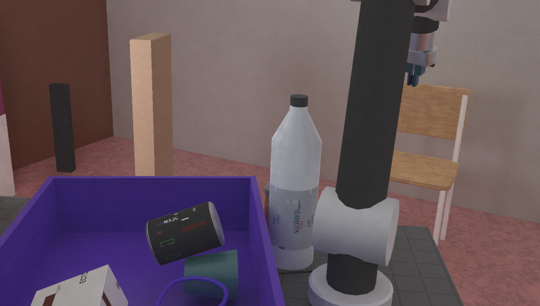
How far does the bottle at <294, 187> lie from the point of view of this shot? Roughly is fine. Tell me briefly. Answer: Roughly 90 cm from the viewpoint.
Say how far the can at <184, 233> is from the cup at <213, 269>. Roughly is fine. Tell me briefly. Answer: Approximately 7 cm.
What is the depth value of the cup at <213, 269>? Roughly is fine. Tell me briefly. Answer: The cup at <213, 269> sits about 81 cm away.
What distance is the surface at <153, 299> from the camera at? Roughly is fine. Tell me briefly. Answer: Its depth is about 84 cm.
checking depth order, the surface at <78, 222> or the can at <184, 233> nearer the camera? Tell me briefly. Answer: Going with the can at <184, 233>.
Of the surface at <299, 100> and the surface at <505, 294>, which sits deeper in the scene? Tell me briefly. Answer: The surface at <505, 294>, I'd say.
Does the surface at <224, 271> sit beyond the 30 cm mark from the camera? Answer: yes
